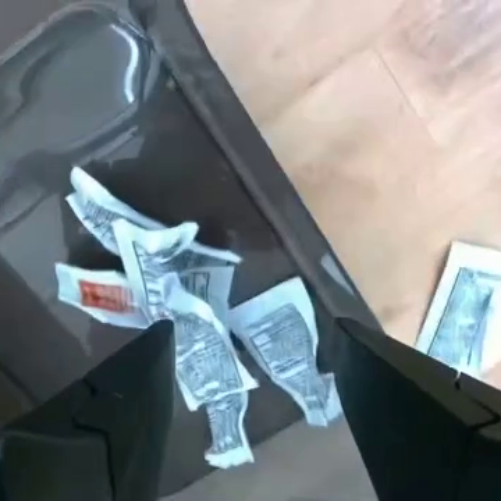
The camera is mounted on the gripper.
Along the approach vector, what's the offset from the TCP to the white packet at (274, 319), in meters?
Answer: That'd be 0.053 m.
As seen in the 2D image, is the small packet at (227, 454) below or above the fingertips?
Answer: The small packet at (227, 454) appears below the fingertips in the 2D image.
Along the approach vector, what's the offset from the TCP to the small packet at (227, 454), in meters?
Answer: That'd be 0.046 m.
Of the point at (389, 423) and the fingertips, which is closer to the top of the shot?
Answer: The fingertips are closer to the top edge than the point at (389, 423).
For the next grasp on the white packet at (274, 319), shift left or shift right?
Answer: Right.
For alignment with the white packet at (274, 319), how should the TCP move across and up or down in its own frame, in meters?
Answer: Move the gripper 0.014 m to the right and 0.024 m down.
